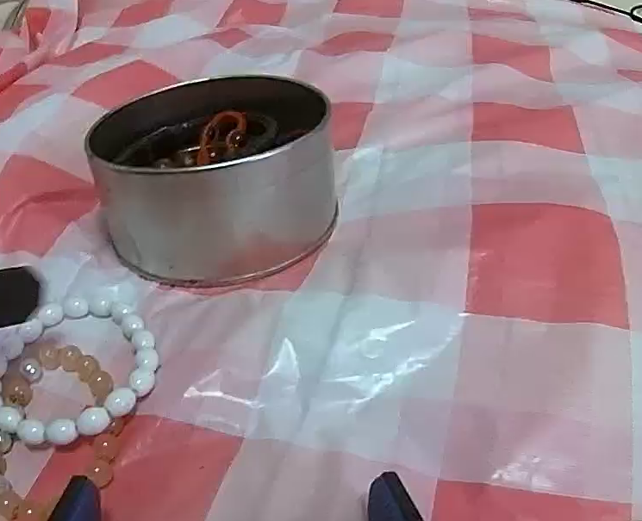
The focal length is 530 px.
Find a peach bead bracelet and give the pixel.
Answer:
[59,381]

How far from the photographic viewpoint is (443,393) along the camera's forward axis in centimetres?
14.4

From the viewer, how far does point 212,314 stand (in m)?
0.176

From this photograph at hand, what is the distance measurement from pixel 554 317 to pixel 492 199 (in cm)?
6.2

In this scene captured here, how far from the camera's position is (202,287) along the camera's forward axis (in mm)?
192

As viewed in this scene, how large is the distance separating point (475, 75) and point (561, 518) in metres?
0.267

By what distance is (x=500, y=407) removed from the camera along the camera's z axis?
138mm

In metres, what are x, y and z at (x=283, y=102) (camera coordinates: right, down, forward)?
(-0.015, -0.072, 0.234)

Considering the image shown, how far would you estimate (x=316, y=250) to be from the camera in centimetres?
20.0

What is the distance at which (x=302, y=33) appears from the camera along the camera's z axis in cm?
39.4

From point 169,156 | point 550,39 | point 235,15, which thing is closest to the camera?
point 169,156

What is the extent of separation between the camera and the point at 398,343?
15.7 cm

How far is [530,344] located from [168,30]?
410 millimetres

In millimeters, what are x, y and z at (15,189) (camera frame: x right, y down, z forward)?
(-142, -39, 222)

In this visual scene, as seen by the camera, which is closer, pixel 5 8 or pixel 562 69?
pixel 562 69

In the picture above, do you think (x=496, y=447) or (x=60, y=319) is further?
(x=60, y=319)

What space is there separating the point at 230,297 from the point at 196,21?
360 mm

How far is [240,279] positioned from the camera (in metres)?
0.192
